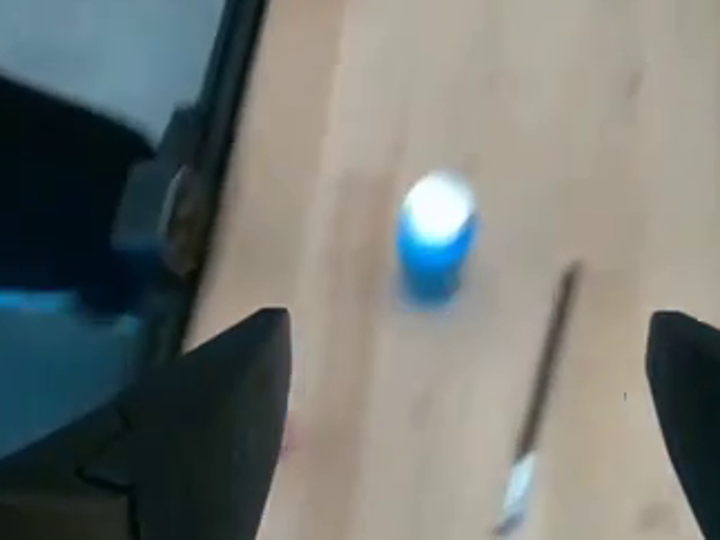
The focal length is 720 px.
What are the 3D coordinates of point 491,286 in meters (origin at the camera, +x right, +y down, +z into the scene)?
(0.072, 0.009, 0.394)

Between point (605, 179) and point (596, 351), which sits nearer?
point (596, 351)

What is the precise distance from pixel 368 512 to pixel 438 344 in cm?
9.0

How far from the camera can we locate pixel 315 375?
384 mm

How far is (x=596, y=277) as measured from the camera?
0.392 meters

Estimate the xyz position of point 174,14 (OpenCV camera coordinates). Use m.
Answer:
(-0.374, -0.519, 1.465)

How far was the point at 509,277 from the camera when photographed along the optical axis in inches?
15.54

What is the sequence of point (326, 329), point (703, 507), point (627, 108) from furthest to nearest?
point (627, 108) > point (326, 329) > point (703, 507)

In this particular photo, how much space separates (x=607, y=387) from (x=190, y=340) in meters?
0.221

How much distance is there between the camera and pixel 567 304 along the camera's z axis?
38.8 centimetres

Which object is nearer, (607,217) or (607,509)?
(607,509)

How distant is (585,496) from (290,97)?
10.93 inches

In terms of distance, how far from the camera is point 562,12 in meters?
0.449

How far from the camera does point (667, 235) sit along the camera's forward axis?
0.397m

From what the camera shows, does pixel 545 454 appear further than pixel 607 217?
No

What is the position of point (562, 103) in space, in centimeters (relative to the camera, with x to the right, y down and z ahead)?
(12.4, -10.1, 42.8)

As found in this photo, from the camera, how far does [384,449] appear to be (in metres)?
0.370

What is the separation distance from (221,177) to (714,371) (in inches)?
14.40

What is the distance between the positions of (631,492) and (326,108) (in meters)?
0.270

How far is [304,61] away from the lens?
44.8 centimetres

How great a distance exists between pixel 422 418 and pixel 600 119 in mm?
206

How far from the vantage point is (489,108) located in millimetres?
429

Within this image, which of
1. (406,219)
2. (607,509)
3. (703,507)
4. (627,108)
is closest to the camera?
(703,507)
